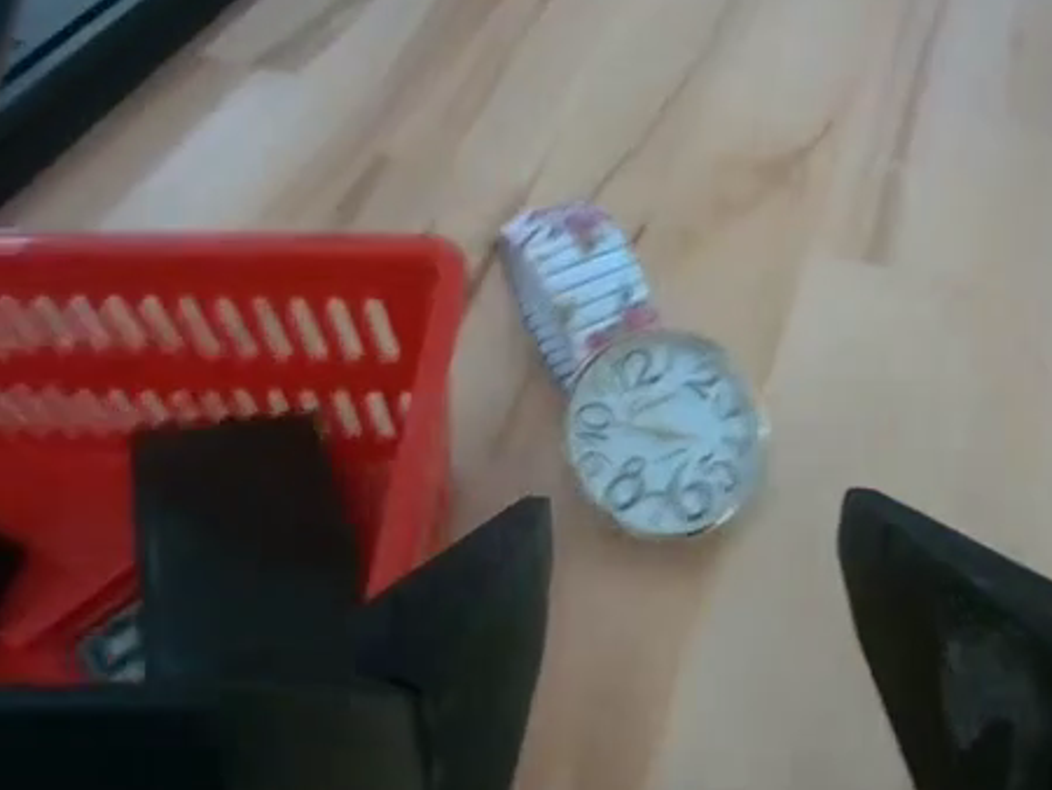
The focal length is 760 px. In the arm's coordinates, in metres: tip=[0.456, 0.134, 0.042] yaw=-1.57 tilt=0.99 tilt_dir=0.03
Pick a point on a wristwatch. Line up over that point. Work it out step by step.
Wristwatch: at (667, 431)
Where the gripper would land: (699, 633)
Error right in the image ≈ -0.005 m
Error up in the image ≈ 0.032 m
Image right, in the arm's axes = (cos(yaw), sin(yaw)) = (cos(-1.57), sin(-1.57)) = (0.001, -1.000)
Image up, in the arm's axes = (-sin(yaw), cos(yaw)) = (1.000, 0.001)
Move = error right · image right + error up · image up = -0.005 · (0.001, -1.000) + 0.032 · (1.000, 0.001) = (0.032, 0.005) m
New position = tip + move = (0.456, 0.134) + (0.032, 0.005) = (0.488, 0.139) m
Length of the move = √(0.032² + 0.005²) = 0.032 m
Lined up before moving (within 0.02 m)? 0.032 ≥ 0.02, so no
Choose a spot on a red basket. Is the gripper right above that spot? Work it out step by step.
Red basket: at (164, 407)
Where the gripper would land: (699, 633)
Error right in the image ≈ -0.108 m
Error up in the image ≈ 0.039 m
Image right, in the arm's axes = (cos(yaw), sin(yaw)) = (cos(-1.57), sin(-1.57)) = (0.001, -1.000)
Image up, in the arm's axes = (-sin(yaw), cos(yaw)) = (1.000, 0.001)
Move = error right · image right + error up · image up = -0.108 · (0.001, -1.000) + 0.039 · (1.000, 0.001) = (0.039, 0.108) m
New position = tip + move = (0.456, 0.134) + (0.039, 0.108) = (0.495, 0.242) m
Length of the move = √(0.039² + 0.108²) = 0.115 m
Lined up (within 0.02 m)? 0.115 ≥ 0.02, so no
